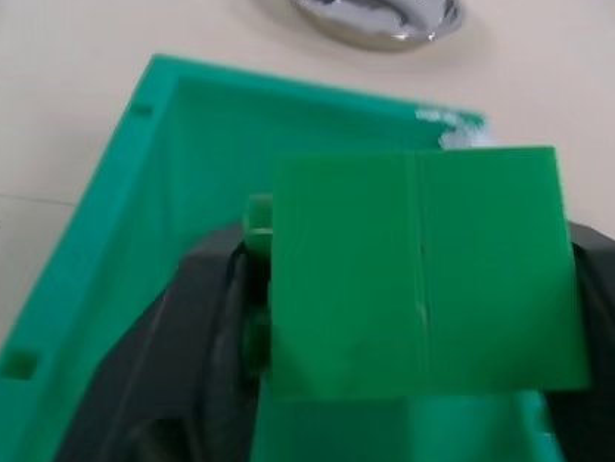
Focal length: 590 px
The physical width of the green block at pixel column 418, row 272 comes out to four centimetres.
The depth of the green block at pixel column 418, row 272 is eight centimetres.
